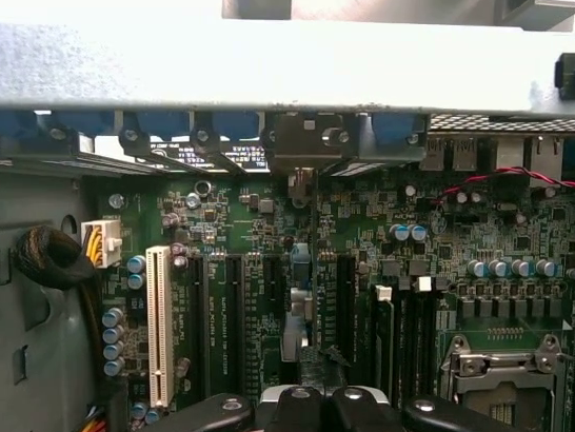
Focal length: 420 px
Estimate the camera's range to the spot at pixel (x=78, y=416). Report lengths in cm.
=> Looks like 21 cm.
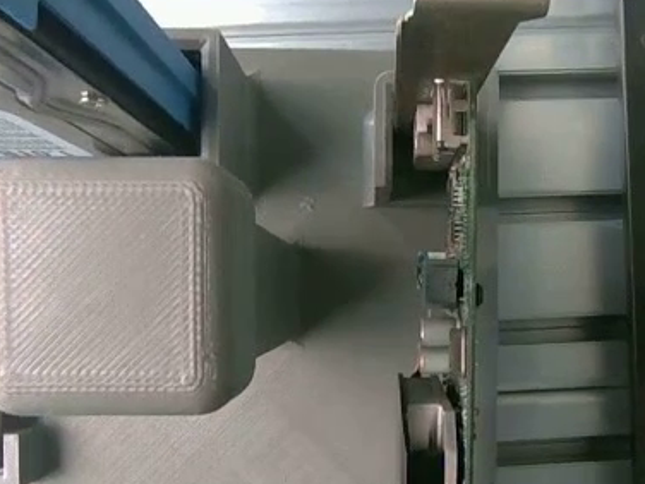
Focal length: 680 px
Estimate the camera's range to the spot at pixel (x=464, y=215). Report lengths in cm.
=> Looks like 14 cm.
